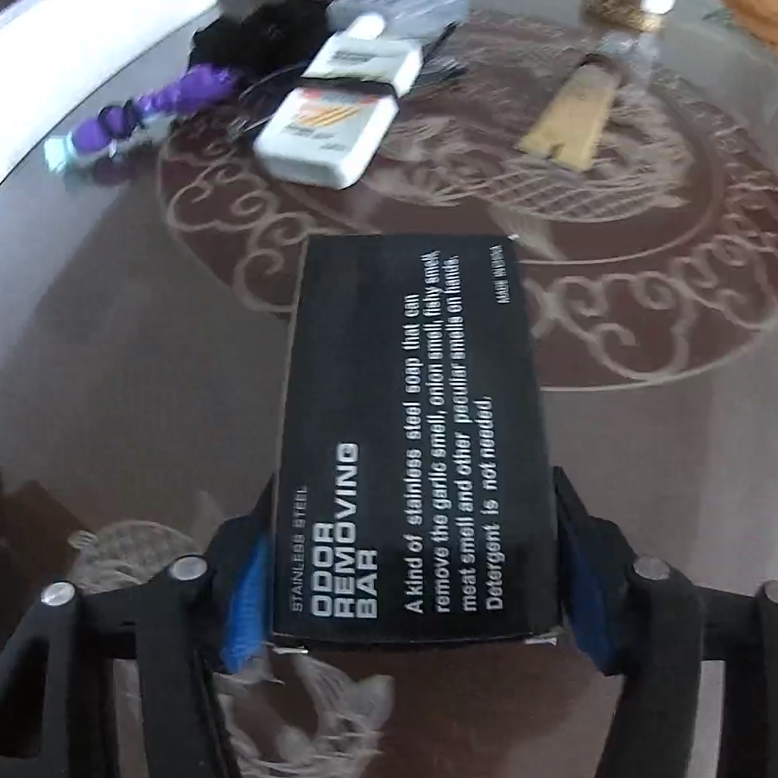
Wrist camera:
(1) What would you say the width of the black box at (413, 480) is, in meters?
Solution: 0.056 meters
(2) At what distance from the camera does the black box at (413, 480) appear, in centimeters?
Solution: 9.3 centimeters
